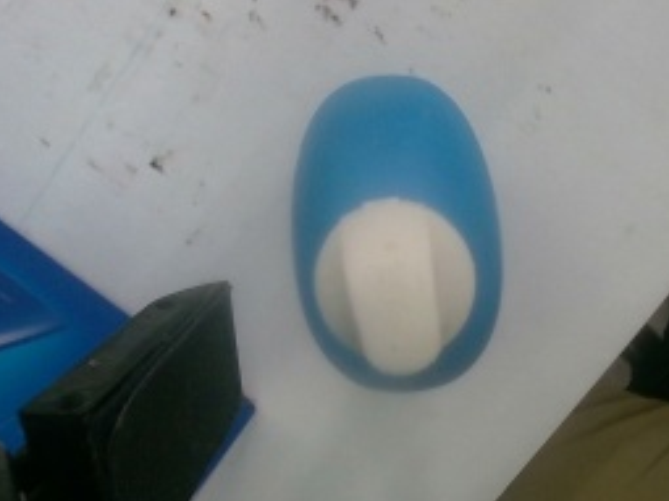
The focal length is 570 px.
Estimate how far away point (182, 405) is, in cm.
8.0
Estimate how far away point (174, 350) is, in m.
0.078
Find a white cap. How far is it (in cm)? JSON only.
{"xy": [394, 263], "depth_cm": 10.8}
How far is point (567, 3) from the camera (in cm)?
28.6
